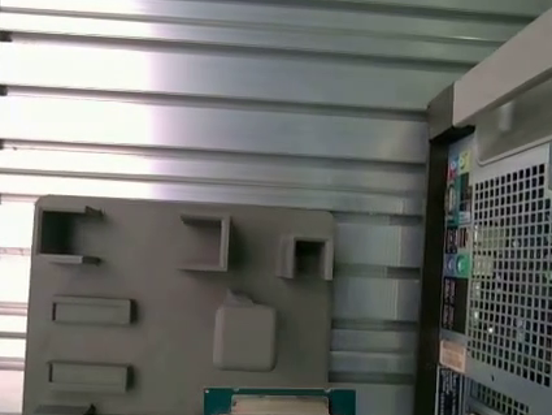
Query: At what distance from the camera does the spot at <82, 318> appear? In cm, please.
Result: 34.7 cm
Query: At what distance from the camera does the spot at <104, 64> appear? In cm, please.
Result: 38.3 cm
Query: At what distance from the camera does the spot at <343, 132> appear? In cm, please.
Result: 39.6 cm
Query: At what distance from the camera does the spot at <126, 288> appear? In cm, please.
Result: 36.2 cm
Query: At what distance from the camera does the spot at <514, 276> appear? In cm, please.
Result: 28.6 cm
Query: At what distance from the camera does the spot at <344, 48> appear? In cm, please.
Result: 40.2 cm
